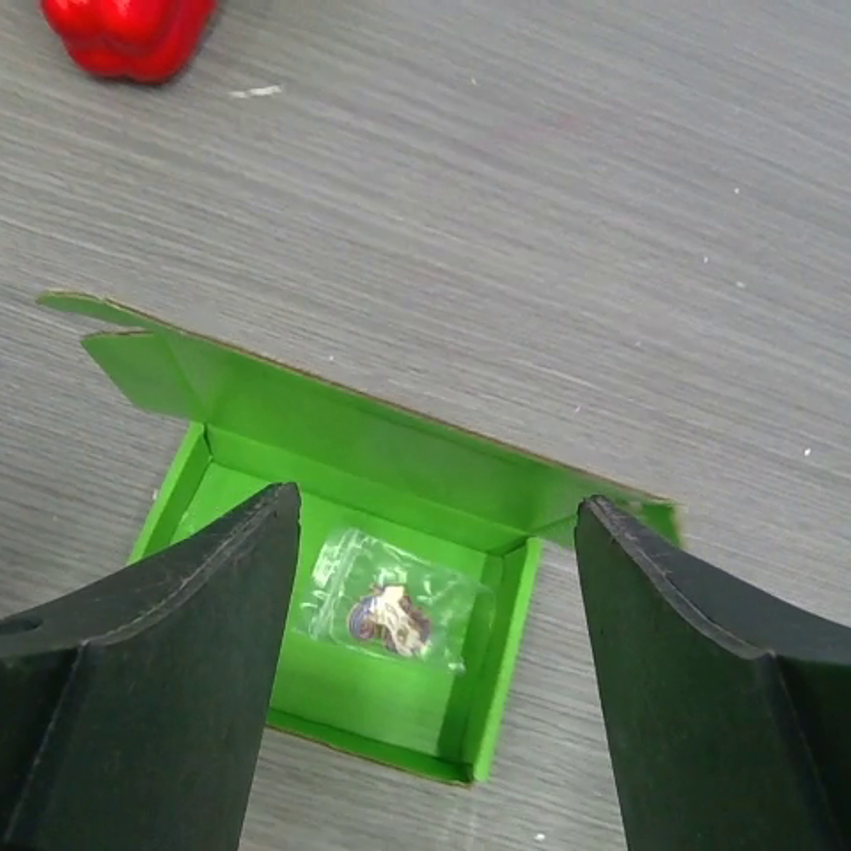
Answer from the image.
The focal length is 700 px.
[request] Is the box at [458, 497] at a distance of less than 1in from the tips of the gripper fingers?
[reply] Nope.
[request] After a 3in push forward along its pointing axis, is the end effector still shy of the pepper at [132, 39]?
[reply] Yep.
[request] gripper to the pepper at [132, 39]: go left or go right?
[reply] left
